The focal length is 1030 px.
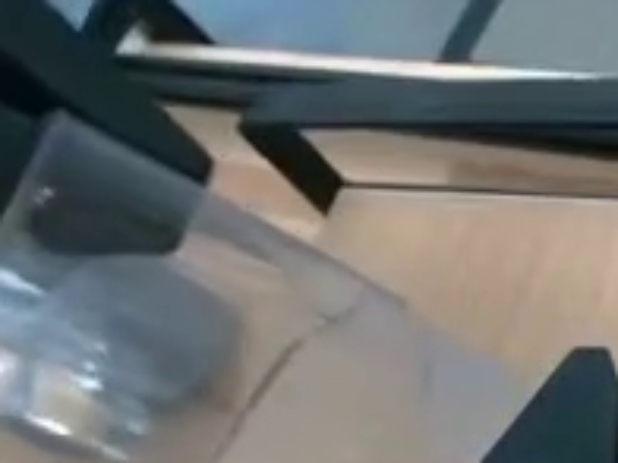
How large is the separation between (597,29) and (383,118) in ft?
5.330

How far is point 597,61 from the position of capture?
168.2 cm

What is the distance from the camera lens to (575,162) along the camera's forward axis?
0.206 metres

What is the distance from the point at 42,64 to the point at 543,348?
0.339 feet

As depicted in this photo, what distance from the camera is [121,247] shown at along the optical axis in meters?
0.131

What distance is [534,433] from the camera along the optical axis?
0.266 feet

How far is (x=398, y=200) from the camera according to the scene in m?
0.231

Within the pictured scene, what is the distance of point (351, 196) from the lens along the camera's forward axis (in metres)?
0.240

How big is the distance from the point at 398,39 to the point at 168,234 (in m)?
1.962

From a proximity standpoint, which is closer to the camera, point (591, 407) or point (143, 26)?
point (591, 407)

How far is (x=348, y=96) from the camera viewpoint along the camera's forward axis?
215 millimetres

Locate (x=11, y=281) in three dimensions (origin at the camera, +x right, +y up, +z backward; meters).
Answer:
(-0.033, -0.006, -0.129)

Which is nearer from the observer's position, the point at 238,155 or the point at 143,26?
the point at 238,155

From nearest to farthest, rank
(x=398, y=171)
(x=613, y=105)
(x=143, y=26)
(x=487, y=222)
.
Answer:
1. (x=613, y=105)
2. (x=487, y=222)
3. (x=398, y=171)
4. (x=143, y=26)

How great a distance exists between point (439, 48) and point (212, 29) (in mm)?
715

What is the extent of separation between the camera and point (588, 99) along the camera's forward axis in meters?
0.173

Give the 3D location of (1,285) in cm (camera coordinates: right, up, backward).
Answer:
(-3.4, -0.6, -12.9)

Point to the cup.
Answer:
[124,335]
